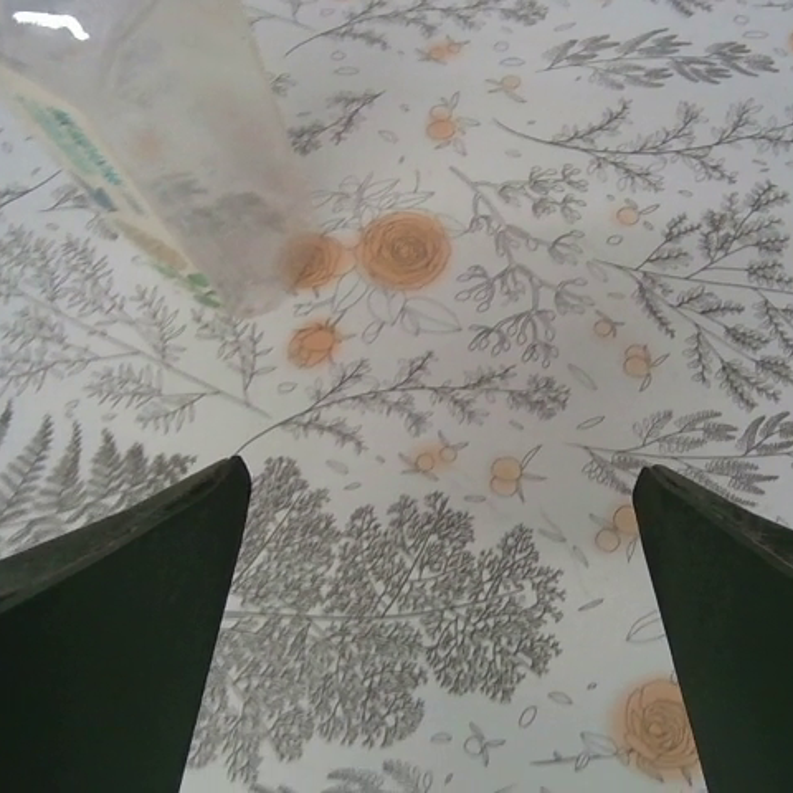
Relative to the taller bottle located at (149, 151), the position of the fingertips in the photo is lower.
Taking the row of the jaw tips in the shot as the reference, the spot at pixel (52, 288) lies above it.
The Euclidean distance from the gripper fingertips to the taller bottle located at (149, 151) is 12.2 centimeters.
